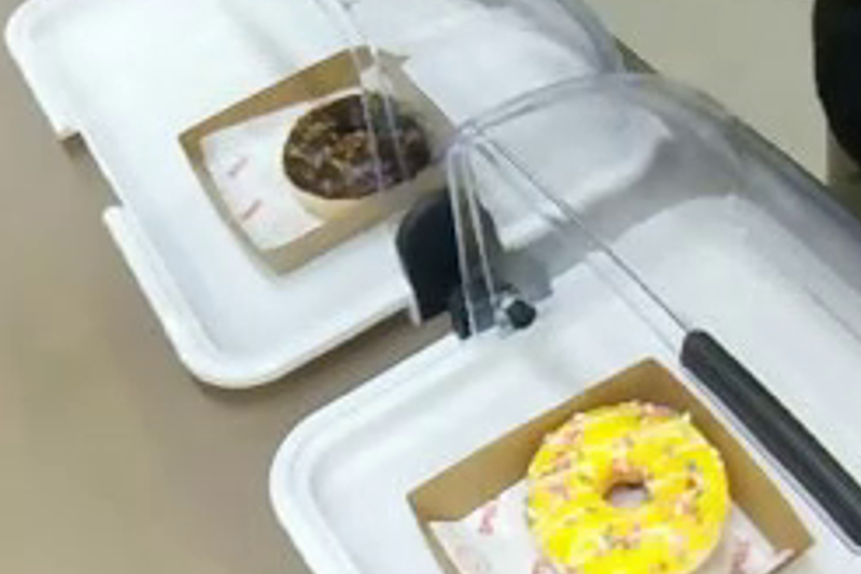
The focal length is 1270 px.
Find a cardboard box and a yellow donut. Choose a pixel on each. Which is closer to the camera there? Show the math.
Cardboard box: pixel (299, 89), depth ≈ 81.7 cm
Yellow donut: pixel (649, 544), depth ≈ 54.2 cm
Compare the depths: 54.2 < 81.7
Closer to the camera: yellow donut
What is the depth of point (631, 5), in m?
2.14
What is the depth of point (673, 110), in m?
0.67
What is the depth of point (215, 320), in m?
0.73
